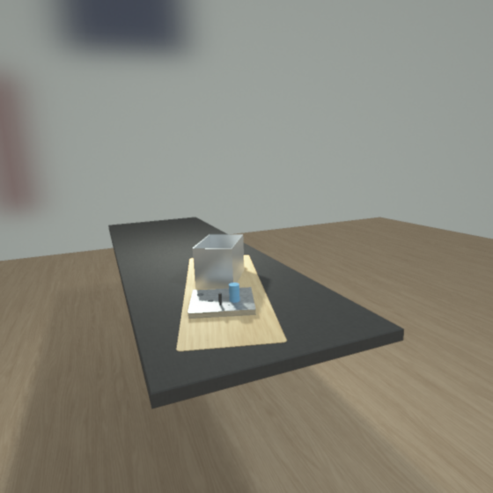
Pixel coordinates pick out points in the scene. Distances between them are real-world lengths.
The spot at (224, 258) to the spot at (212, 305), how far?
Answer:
16 centimeters
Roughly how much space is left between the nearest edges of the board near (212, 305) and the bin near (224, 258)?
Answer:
3 centimeters
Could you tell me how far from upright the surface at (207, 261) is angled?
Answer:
0°
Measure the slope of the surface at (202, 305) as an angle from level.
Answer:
0°
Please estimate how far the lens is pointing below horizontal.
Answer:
14°
